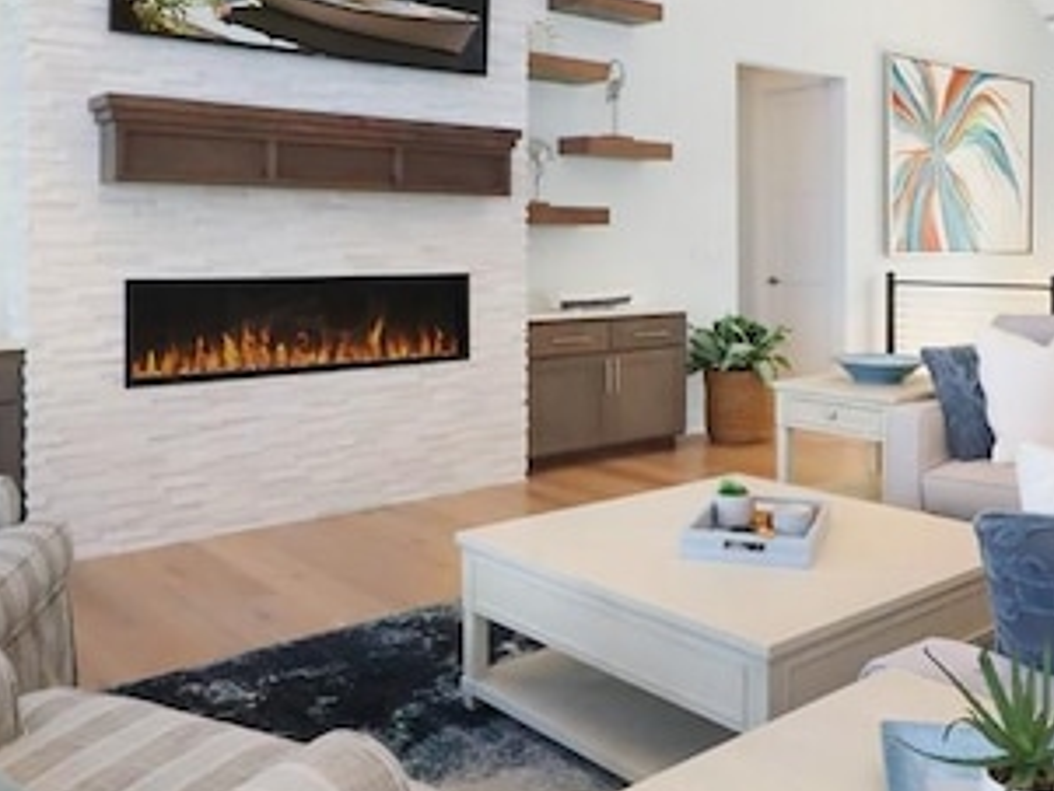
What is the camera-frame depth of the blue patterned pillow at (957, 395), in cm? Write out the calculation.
Edge pixels: (946, 345), (970, 462)
Physical size across the view ≈ 40.2 cm
Size in the image = √((970 - 946)² + (462 - 345)²) = 119 px
Focal length ≈ 1100 px
Distance = focal length × physical size / size in the image = 1100 × 40.2 / 119 = 371.6 cm
